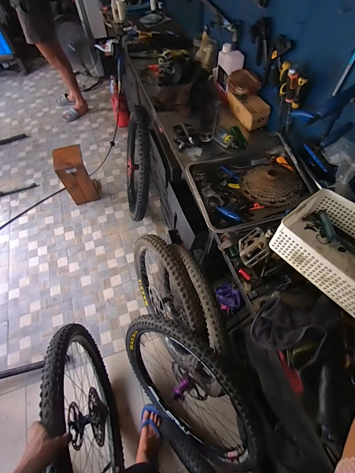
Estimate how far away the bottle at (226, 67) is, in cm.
103.7
